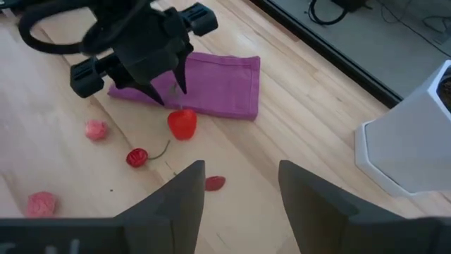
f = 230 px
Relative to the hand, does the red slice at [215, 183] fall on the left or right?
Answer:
My answer: left.
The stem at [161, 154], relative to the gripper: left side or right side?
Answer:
The stem at [161, 154]? left.
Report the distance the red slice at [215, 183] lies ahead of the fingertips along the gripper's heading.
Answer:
About 157 mm along the axis.
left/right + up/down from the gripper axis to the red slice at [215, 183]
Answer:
You'd move 22 mm left and 115 mm down.
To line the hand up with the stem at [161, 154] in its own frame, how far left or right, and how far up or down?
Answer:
It's 95 mm left and 87 mm down.
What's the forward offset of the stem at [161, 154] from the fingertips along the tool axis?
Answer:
Looks like 183 mm.
